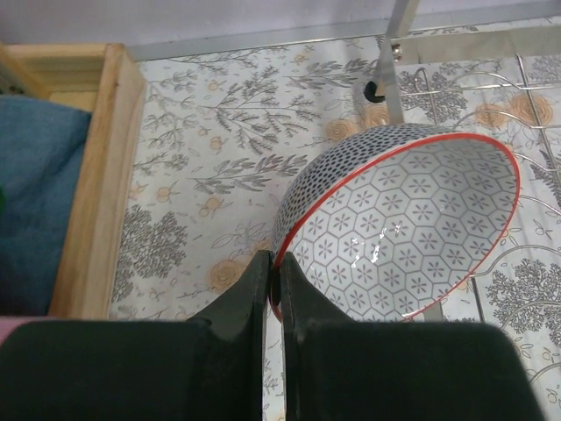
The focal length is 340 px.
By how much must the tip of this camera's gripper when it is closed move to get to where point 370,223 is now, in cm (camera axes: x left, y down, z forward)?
(-5.1, -1.4, 3.3)

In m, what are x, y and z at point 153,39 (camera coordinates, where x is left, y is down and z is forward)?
(0.142, -0.195, 0.371)

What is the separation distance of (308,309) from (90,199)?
23.4 cm

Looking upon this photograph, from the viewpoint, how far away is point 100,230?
26.3 cm

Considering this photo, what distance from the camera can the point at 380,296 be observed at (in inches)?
7.30

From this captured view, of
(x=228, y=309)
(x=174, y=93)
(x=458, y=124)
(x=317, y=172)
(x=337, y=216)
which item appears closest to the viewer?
(x=228, y=309)

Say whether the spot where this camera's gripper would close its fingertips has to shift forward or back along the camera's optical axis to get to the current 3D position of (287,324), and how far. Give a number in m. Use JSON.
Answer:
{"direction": "back", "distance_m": 0.076}

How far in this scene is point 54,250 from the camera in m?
0.252

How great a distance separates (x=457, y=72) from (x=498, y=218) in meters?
0.250

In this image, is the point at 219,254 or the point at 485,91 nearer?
the point at 219,254

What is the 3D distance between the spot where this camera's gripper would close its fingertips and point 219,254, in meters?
0.150

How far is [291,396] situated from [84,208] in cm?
24.7

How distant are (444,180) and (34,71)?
0.361 meters

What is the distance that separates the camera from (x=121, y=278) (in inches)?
11.22

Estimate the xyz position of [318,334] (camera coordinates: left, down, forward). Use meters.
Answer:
(-0.004, 0.012, 0.035)

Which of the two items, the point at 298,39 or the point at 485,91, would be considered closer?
the point at 485,91

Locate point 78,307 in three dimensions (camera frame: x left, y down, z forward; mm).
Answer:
(143, 64, 236)

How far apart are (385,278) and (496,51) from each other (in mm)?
239

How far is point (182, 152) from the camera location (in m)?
0.326

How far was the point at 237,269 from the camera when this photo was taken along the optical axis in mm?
285

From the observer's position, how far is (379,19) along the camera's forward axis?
381 millimetres

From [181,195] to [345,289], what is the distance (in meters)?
0.188

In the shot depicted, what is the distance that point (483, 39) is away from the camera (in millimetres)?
278

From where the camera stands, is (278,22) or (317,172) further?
(278,22)

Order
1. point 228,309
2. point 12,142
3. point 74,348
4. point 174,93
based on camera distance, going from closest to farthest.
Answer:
point 74,348, point 228,309, point 12,142, point 174,93

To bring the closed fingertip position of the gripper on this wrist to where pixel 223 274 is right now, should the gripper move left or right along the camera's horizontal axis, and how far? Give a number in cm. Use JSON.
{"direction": "left", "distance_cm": 4.5}

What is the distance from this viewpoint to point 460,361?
0.105 feet
